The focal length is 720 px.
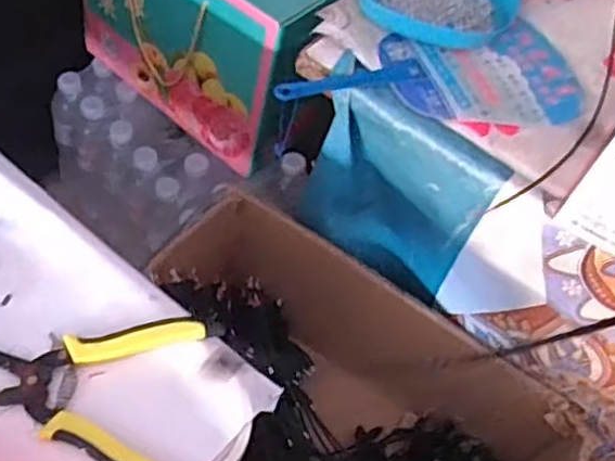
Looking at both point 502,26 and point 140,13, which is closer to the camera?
point 502,26

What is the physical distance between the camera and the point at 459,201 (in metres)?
0.611

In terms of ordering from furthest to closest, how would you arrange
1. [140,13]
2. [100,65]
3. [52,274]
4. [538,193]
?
[100,65] > [140,13] > [538,193] > [52,274]

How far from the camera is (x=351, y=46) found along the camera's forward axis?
0.630 metres

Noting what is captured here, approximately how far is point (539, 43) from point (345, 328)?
33.4 cm

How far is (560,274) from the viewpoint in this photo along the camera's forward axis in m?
0.595

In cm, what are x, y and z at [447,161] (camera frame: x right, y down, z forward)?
(10.6, -5.3, 59.4)

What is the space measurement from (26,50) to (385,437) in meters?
0.679

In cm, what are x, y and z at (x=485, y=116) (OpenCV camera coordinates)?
(13.8, -8.9, 61.1)

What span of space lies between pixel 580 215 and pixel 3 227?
0.413 metres

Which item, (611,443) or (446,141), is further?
(611,443)

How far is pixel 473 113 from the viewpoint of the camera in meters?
0.611

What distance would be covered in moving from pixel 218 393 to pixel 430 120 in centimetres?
29.0

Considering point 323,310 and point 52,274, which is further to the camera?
point 323,310

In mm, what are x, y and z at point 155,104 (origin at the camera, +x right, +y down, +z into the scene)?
(-210, -172, 981)

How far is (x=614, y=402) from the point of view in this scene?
66.2 centimetres

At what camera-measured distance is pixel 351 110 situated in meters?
0.629

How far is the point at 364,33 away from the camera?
64.0cm

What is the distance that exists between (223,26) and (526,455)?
0.547 m

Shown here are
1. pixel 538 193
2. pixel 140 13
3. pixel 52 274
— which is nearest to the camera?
pixel 52 274

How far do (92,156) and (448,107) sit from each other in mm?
573

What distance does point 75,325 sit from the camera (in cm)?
45.4

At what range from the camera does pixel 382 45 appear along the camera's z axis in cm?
63.8
